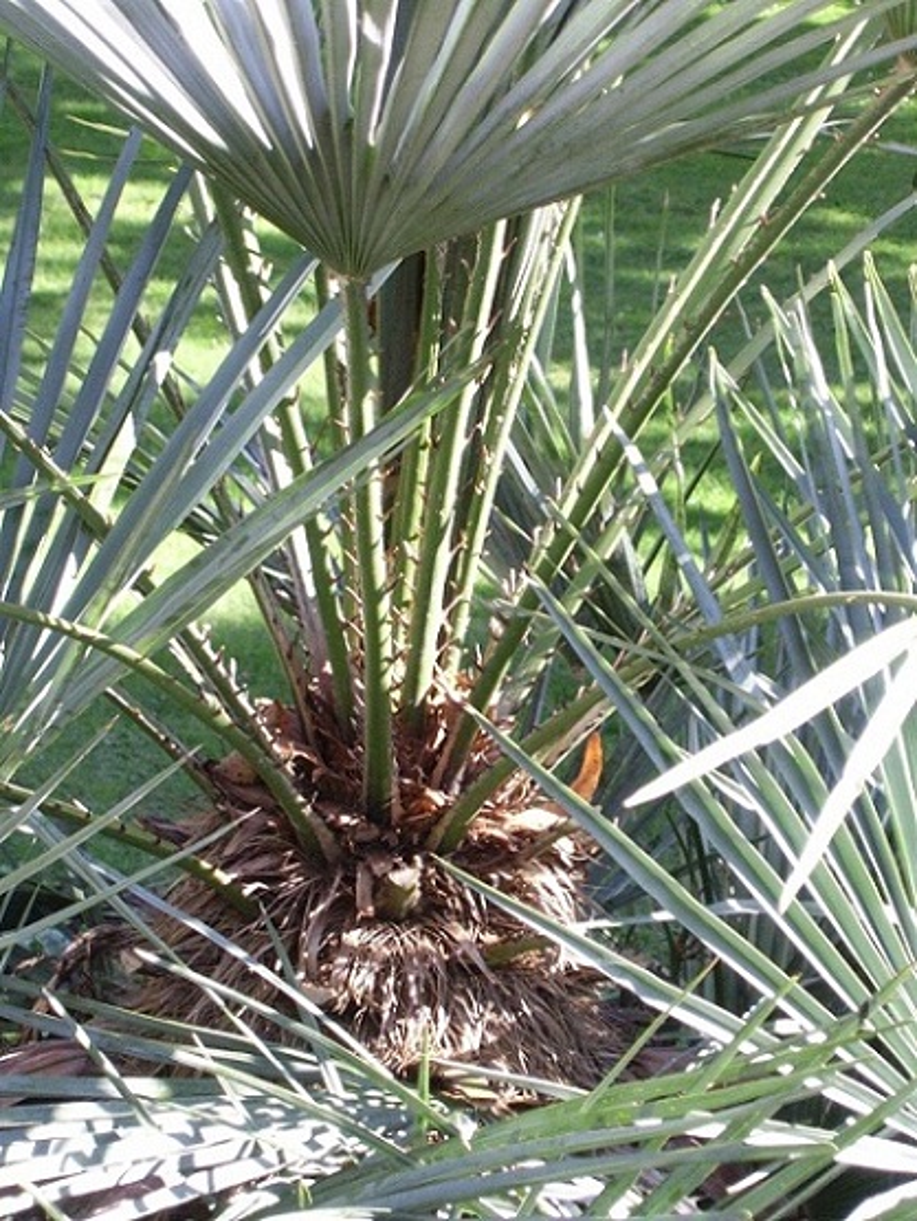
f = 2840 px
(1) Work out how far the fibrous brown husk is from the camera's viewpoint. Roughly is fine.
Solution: 6 ft
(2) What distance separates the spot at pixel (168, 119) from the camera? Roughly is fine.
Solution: 5 ft
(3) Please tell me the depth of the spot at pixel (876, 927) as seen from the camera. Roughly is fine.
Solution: 5 ft
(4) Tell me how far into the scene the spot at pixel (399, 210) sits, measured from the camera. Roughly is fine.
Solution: 5 ft
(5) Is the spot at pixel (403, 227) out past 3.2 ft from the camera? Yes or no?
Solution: Yes
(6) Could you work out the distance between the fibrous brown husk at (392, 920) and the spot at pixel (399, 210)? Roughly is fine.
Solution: 2 ft
